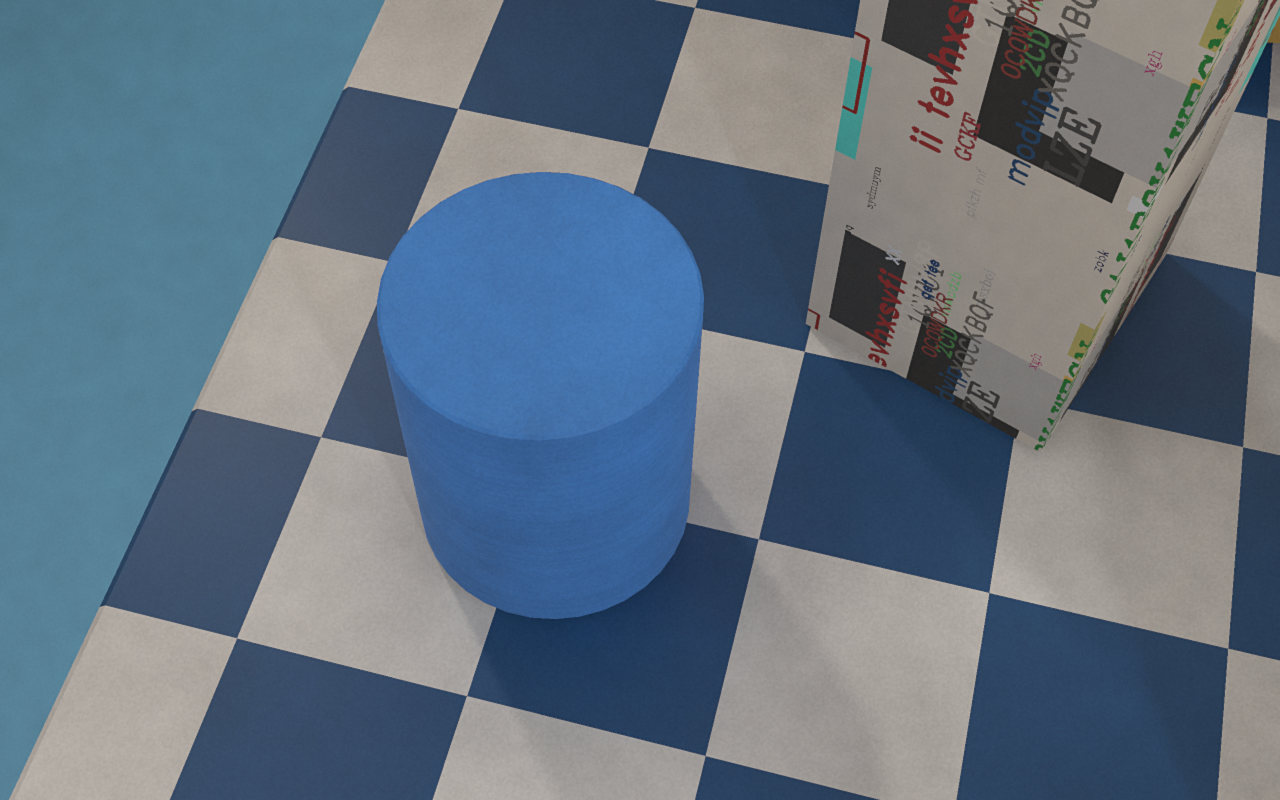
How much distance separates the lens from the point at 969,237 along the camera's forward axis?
1.121 feet

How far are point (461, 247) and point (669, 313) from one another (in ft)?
0.140

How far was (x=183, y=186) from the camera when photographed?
61.54 inches

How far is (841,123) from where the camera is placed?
33.9 cm

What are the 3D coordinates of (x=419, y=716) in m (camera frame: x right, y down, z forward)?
(-0.047, 0.068, 0.349)

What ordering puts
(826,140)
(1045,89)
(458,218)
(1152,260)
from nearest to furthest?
(1045,89), (458,218), (1152,260), (826,140)

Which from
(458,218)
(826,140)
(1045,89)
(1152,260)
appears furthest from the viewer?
(826,140)

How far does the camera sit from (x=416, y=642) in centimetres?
35.8

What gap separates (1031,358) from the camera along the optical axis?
359mm

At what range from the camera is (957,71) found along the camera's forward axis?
1.011 feet

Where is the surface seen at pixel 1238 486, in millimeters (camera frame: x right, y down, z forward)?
(139, 20, 380)

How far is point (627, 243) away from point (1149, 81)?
10.0 centimetres

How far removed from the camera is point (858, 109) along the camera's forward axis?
33.3cm

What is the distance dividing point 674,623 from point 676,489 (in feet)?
0.118

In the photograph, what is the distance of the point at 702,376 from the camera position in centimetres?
39.5

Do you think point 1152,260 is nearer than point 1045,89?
No

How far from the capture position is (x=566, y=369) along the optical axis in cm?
30.1

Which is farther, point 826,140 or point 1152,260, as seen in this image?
point 826,140

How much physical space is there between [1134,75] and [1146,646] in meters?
0.136

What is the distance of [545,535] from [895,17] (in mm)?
121

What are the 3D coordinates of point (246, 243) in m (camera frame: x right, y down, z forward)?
(-0.368, -0.147, 1.528)

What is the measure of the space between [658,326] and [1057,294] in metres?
0.090

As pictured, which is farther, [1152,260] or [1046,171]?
[1152,260]
